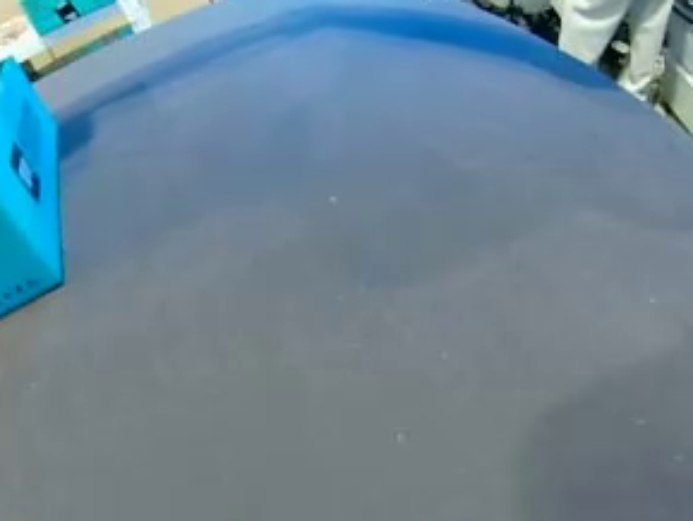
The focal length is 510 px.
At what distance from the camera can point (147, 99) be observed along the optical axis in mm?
628

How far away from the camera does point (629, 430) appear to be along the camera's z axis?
0.862 ft

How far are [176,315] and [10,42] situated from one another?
1.657 metres

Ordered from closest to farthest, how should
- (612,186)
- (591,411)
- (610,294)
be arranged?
(591,411) < (610,294) < (612,186)

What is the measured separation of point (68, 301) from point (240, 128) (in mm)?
258

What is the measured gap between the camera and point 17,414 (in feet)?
1.023

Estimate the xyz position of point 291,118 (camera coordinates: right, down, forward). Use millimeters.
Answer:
(-53, -151, 526)

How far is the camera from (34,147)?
0.482m

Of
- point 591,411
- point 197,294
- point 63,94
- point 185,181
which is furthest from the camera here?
point 63,94

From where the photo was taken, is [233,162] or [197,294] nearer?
[197,294]

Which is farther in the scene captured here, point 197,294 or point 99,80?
point 99,80

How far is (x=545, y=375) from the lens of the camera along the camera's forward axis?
0.295 metres

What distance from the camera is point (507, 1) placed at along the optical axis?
1.842 meters

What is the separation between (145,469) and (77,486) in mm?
51

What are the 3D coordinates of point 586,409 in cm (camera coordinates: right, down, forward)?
(15.0, 8.1, 27.6)

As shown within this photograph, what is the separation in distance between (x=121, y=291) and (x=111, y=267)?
0.035 m

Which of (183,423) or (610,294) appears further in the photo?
(610,294)

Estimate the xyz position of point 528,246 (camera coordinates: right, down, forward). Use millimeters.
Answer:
(138, -15, 367)

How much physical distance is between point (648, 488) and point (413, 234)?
0.243 m

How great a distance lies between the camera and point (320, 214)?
41.4 cm

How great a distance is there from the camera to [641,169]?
0.417 m

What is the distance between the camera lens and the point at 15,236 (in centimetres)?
35.0

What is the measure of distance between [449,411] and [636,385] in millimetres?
129
